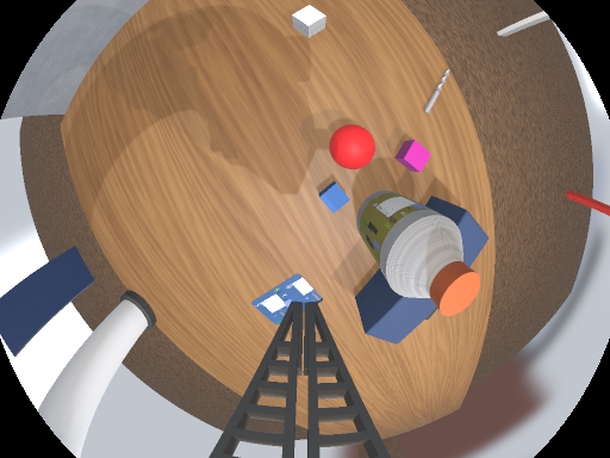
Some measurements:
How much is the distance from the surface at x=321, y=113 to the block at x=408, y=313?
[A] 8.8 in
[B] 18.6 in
A
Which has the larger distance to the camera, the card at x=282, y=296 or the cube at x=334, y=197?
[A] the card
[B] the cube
A
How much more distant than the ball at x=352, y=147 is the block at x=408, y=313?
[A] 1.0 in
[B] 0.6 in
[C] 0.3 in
A
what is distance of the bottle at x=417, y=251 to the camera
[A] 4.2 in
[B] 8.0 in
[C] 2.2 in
A
